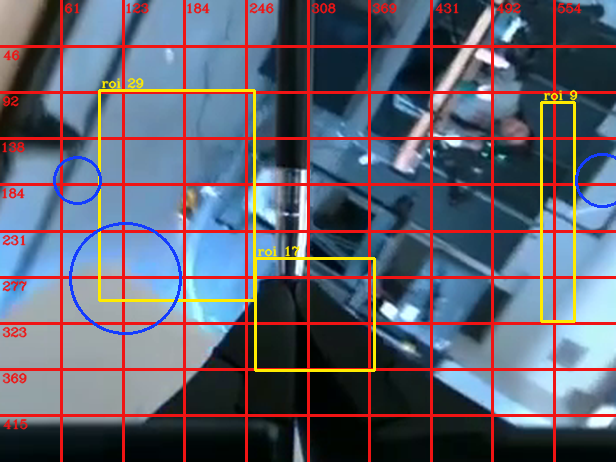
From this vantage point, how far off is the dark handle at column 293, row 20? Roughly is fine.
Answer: 10 cm
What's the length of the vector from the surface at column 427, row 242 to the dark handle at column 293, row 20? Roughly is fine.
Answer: 352 cm
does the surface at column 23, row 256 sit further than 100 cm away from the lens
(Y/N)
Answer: Y
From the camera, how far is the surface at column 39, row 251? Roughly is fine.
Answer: 200 cm
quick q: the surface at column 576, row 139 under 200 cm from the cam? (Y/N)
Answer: N
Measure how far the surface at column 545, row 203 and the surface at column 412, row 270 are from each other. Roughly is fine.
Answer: 95 cm
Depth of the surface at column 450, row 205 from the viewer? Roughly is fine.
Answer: 359 cm
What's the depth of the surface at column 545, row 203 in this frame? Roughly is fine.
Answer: 359 cm
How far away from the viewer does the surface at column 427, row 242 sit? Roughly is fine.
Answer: 354 cm
